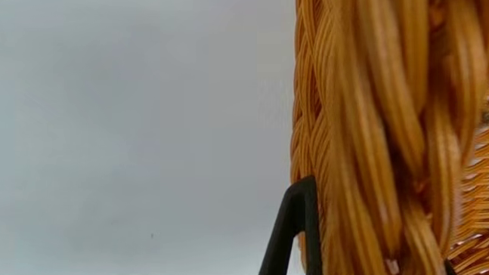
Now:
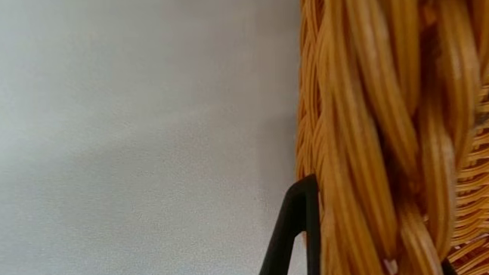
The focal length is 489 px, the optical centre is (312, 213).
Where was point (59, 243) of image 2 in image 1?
[234, 110]
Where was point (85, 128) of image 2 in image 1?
[280, 49]
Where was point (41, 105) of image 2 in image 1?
[269, 28]
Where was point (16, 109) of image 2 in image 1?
[258, 25]
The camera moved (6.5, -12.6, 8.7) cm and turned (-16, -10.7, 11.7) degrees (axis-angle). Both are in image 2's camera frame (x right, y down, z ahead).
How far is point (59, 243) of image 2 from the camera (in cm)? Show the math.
In image 1: (234, 110)
Lens distortion: small
Corrected for the turn = (234, 110) rotated by (16, 10.7, -11.7) degrees = (287, -31)
Disparity in y = -31 − 243 = -274 px
Pixels from centre = -31 − 213 = -244 px
Depth = (focal length × move down − pixels from centre × move ahead) ÷ disparity = (489 × (-12.6) − (-244) × 8.7) ÷ (-274) = (-6161.4 − (-2122.8)) ÷ (-274) = -4038.6 ÷ (-274) = 14.7 cm
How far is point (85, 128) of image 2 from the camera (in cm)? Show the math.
In image 1: (280, 49)
Lens distortion: small
Corrected for the turn = (280, 49) rotated by (16, 10.7, -11.7) degrees = (321, -120)
Disparity in y = -120 − 128 = -248 px
Pixels from centre = -120 − 213 = -333 px
Depth = (focal length × move down − pixels from centre × move ahead) ÷ disparity = (489 × (-12.6) − (-333) × 8.7) ÷ (-248) = (-6161.4 − (-2897.1)) ÷ (-248) = -3264.3 ÷ (-248) = 13.2 cm
